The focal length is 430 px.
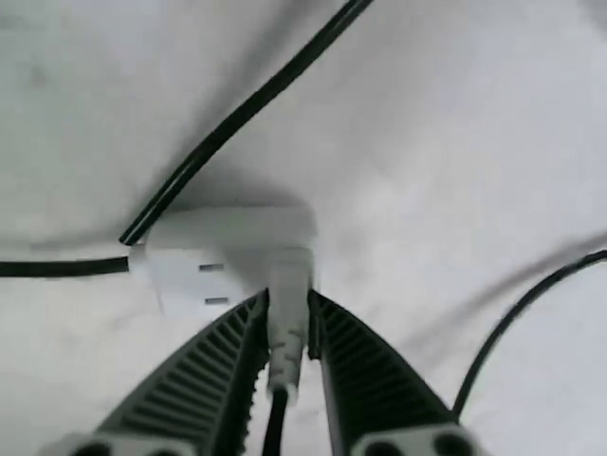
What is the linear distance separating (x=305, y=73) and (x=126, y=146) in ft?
0.195

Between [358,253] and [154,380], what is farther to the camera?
[358,253]

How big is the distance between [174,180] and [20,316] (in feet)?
0.292

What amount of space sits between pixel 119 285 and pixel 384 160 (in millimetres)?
104

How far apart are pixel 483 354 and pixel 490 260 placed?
0.045 m

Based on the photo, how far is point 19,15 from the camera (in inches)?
4.64

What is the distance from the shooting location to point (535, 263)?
6.27 inches

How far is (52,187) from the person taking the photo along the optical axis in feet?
0.463

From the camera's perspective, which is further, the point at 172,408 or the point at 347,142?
the point at 347,142

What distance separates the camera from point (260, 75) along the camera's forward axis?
125 millimetres

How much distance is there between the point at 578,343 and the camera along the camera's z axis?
0.179 metres

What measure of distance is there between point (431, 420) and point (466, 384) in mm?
120

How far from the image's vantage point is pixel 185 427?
81mm

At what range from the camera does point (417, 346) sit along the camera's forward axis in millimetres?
179

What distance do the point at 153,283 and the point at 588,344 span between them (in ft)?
0.578

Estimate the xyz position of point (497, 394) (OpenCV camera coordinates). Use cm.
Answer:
(9.1, 7.7, 19.4)

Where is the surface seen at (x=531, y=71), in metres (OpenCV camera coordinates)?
(0.071, -0.045, 0.129)

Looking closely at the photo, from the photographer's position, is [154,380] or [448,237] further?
[448,237]

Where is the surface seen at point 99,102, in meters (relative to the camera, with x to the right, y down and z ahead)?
(-0.057, -0.036, 0.128)

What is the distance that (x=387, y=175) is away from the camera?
0.474ft

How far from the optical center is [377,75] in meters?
0.129
